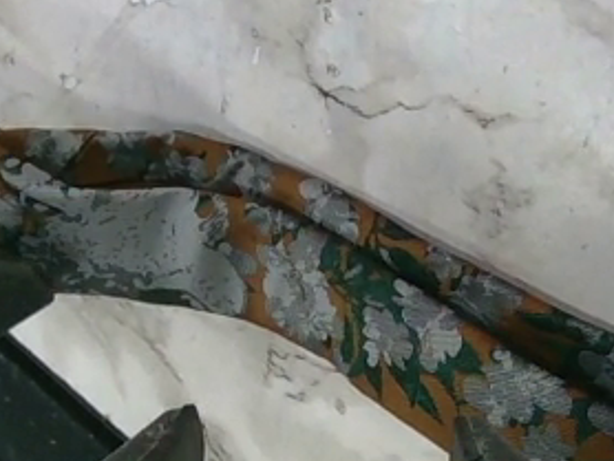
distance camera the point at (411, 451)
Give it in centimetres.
21.3 cm.
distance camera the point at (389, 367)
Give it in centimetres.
19.5 cm.
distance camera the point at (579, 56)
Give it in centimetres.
16.3 cm.
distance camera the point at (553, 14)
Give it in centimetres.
16.5 cm.
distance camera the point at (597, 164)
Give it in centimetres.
16.4 cm.
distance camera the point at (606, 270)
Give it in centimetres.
16.7 cm.
